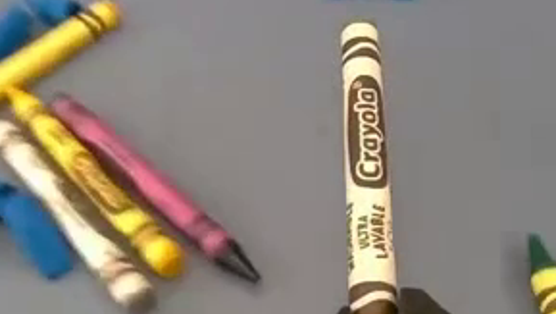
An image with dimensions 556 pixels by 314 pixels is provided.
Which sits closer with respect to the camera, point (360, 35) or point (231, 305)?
point (360, 35)

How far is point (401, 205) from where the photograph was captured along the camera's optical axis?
6.99 inches

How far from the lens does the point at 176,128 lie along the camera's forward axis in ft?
0.656

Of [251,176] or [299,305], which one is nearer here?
[299,305]

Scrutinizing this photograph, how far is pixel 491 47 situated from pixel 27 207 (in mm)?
160

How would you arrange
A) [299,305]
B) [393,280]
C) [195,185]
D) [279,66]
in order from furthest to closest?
1. [279,66]
2. [195,185]
3. [299,305]
4. [393,280]

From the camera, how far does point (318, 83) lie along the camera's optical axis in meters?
0.211

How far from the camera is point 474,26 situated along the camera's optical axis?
0.229 meters

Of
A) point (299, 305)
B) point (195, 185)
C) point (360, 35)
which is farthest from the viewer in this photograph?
point (195, 185)

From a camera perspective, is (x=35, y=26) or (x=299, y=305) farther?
(x=35, y=26)

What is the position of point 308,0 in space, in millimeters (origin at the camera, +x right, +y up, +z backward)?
(12, 58, -241)

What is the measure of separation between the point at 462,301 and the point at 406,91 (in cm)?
7.7

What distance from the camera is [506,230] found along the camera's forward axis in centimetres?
17.1

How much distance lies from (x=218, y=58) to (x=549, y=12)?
0.123 metres

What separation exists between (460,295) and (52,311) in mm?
106

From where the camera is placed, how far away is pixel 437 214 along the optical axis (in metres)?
0.175

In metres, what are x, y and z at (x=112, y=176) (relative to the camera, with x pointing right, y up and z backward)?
(-0.049, -0.006, -0.186)

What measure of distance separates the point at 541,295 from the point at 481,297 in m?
0.014

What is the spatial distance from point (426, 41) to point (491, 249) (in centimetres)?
8.7

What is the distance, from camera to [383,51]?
0.724 feet

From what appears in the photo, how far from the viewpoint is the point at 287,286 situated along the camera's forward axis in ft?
0.530

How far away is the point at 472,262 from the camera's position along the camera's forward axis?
16.4 centimetres

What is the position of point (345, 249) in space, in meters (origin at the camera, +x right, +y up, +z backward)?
(0.018, -0.025, -0.168)
